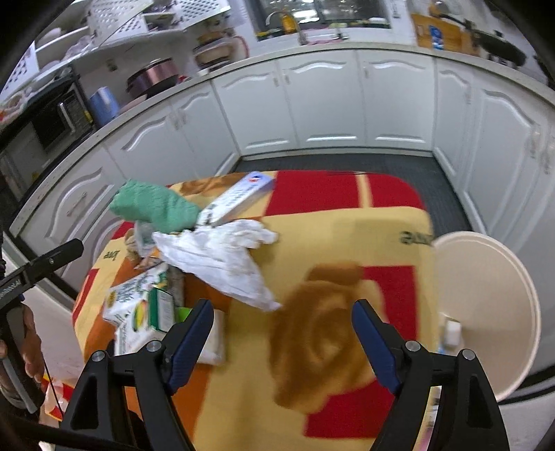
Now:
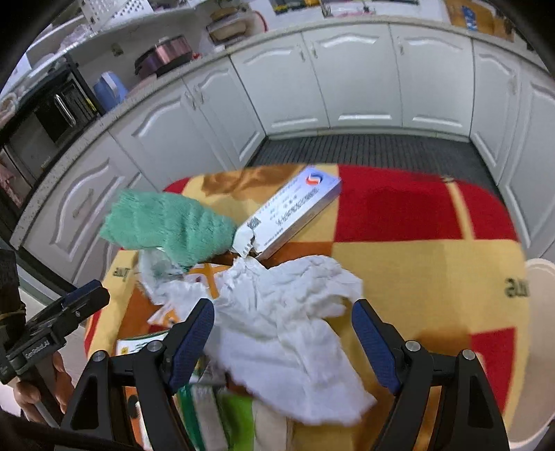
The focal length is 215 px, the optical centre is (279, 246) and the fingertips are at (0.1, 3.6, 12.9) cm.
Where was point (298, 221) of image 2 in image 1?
[241, 203]
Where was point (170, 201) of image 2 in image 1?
[158, 188]
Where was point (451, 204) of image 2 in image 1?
[356, 186]
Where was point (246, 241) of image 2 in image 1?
[205, 216]
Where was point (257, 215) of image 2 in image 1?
[214, 202]
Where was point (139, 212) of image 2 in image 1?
[138, 193]
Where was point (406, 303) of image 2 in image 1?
[308, 246]
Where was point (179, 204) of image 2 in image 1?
[164, 191]
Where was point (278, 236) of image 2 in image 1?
[226, 212]
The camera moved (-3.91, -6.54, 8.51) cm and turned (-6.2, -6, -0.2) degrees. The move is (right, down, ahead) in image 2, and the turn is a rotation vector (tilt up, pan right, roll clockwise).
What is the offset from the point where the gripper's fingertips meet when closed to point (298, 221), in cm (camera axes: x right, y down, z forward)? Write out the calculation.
In image 1: (241, 203)
Lens distortion: small
Corrected for the turn = (241, 203) rotated by (6.2, 6, 0.2) degrees = (263, 179)
Disparity in y = 179 − 221 = -42 px
Pixels from centre = 179 − 246 = -67 px
Depth = (focal length × move down − pixels from centre × move ahead) ÷ disparity = (215 × (-6.54) − (-67) × 8.51) ÷ (-42) = (-1406.1 − (-570.17)) ÷ (-42) = -835.93 ÷ (-42) = 19.9 cm
Right of the camera = (x − centre x) × depth ÷ focal length = (298 − 279) × 19.9 ÷ 215 = 1.8 cm
Down from the camera = (y − centre y) × depth ÷ focal length = (221 − 246) × 19.9 ÷ 215 = -2.3 cm
From the fingertips = (right, down, depth) − fingertips = (1.8, -2.3, 19.9) − (0.1, 3.6, 12.9) = (1.7, -5.9, 7.0) cm
If I closed now, would that point be between the fingertips? no
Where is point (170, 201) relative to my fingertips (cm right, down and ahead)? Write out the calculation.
In image 1: (158, 188)
Lens distortion: too large to triangulate
Depth by eye ≈ 16.8 cm
Right of the camera ≈ -9.5 cm
Down from the camera ≈ -4.0 cm
From the fingertips = (right, down, depth) − fingertips = (-9.5, -4.0, 16.8) − (0.1, 3.6, 12.9) = (-9.6, -7.6, 3.9) cm
If I closed now, would that point be between the fingertips? no
